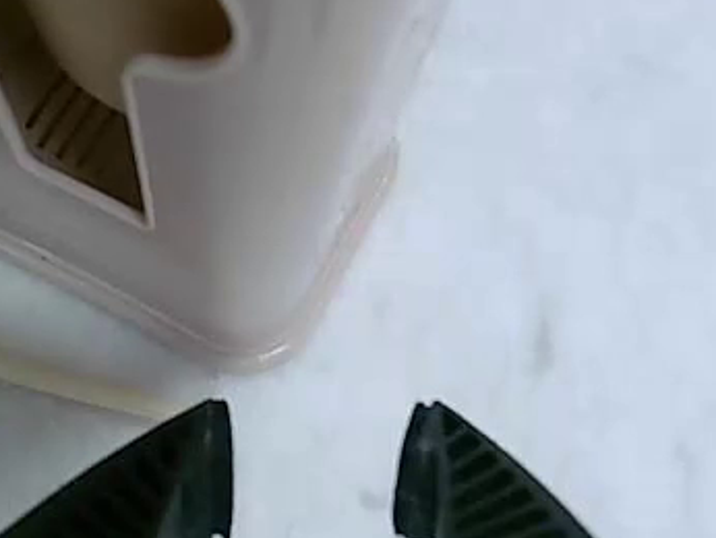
Question: How far off is the spot at [597, 218] from whoever took this picture?
Answer: approximately 22.9 centimetres

Question: Estimate depth: the spot at [630, 495].
Answer: approximately 20.4 centimetres

Question: Is the spot at [441, 203] less than 50 centimetres out from the lens? Write 1 for yes and 0 for no.
Answer: 1

Question: Which is further into the scene, the spot at [121, 470] or the spot at [394, 257]?
Answer: the spot at [394, 257]

Question: closer to camera: the spot at [185, 174] or the spot at [673, 261]?
Answer: the spot at [185, 174]

Question: Judging from the image, how far is the spot at [630, 495] from the spot at [121, 470]?
Answer: approximately 12.7 centimetres

